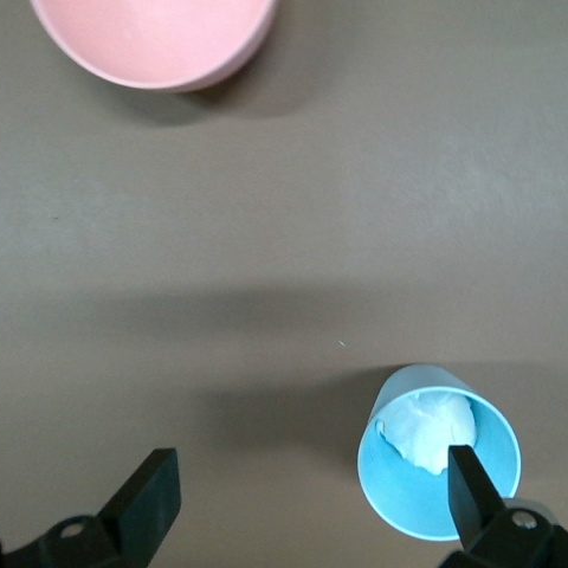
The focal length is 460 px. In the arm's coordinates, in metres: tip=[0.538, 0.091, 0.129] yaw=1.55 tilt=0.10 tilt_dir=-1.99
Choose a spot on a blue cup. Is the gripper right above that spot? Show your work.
Blue cup: at (408, 496)
Spot straight below the gripper: (343, 363)
Offset right in the picture: about 0.038 m
Offset up in the picture: about -0.058 m
Picture right, in the arm's axes = (cos(yaw), sin(yaw)) = (cos(1.55), sin(1.55)) = (0.021, 1.000)
Picture up, in the arm's axes = (-sin(yaw), cos(yaw)) = (-1.000, 0.021)
Move = offset right * picture right + offset up * picture up = 0.038 * (0.021, 1.000) + (-0.058) * (-1.000, 0.021) = (0.059, 0.037) m
Target = tip + move = (0.538, 0.091) + (0.059, 0.037) = (0.597, 0.128) m
Length of the move = sqrt(0.059^2 + 0.037^2) = 0.070 m
Lined up (within 0.02 m)? 0.070 >= 0.02, so no
